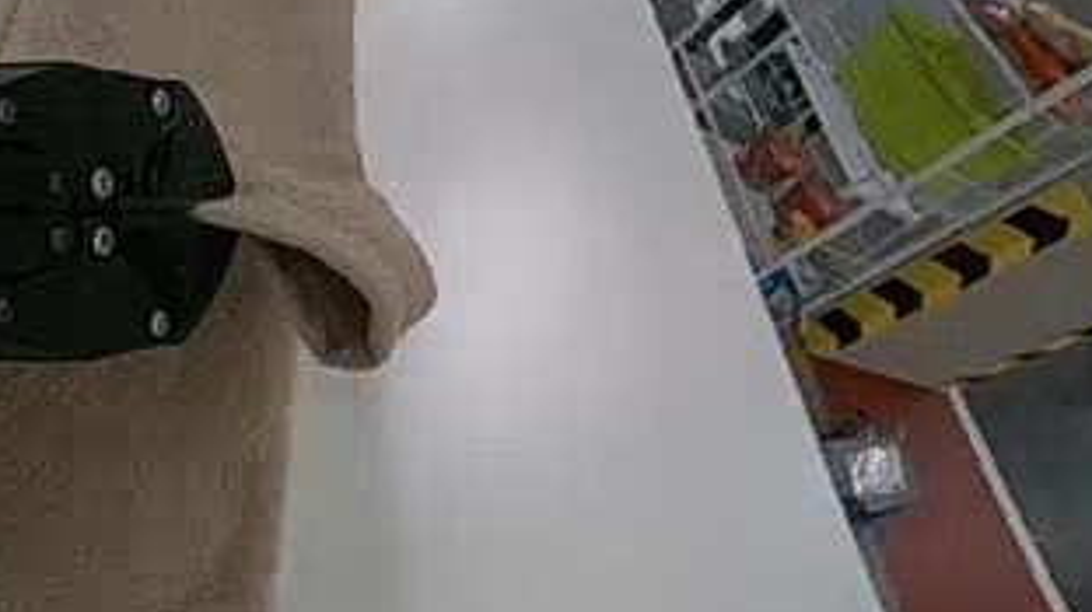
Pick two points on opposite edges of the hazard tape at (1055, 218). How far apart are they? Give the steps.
True size ~ 79.7 cm
Edges: (807, 342), (1086, 203)
Size in pixels = sqrt((1086 - 807)**2 + (342 - 203)**2) = 312 px
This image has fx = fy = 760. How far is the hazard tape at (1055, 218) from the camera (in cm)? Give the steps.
Distance = focal length * true size / size in pixels = 760 * 79.7 / 312 = 194.1 cm
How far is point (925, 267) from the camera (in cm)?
202.2
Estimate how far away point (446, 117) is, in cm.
48.6
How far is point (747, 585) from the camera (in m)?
0.410
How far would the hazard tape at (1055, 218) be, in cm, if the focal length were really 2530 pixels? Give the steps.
Distance = focal length * true size / size in pixels = 2530 * 79.7 / 312 = 646.3 cm
